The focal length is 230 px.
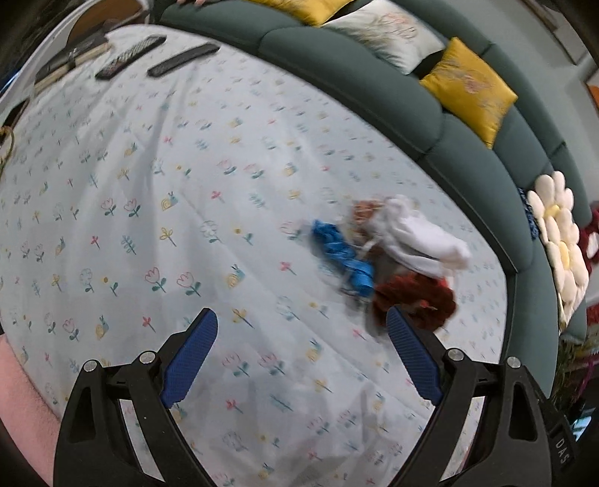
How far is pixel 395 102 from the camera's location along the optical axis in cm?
59.9

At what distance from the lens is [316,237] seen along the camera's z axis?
239 millimetres

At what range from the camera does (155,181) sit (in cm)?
20.1

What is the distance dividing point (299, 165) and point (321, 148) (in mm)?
50

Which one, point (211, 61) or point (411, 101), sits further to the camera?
point (411, 101)

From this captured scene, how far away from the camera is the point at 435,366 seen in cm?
6.7

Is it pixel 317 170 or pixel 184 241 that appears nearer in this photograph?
pixel 184 241

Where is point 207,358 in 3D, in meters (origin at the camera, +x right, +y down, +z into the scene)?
(-0.076, 0.096, 0.165)

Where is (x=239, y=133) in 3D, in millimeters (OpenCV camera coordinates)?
(-74, -135, 258)

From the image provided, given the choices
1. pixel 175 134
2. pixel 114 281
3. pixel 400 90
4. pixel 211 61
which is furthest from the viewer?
pixel 400 90

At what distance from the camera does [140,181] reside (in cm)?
19.5

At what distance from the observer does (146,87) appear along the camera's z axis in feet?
0.785

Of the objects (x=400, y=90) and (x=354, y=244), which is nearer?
(x=354, y=244)

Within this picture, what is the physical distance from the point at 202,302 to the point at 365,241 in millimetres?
165

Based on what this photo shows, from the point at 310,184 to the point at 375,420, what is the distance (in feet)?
0.911

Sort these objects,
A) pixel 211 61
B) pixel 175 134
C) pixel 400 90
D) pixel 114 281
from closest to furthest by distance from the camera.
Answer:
pixel 114 281 → pixel 175 134 → pixel 211 61 → pixel 400 90

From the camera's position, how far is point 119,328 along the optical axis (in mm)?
146

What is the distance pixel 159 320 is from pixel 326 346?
152 millimetres

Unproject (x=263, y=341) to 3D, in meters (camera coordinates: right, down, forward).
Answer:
(-0.032, 0.085, 0.186)

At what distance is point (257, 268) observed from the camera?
0.208m

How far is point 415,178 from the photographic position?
1.133ft

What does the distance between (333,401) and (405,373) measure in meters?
0.095

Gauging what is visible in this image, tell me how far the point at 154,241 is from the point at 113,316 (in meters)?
0.081
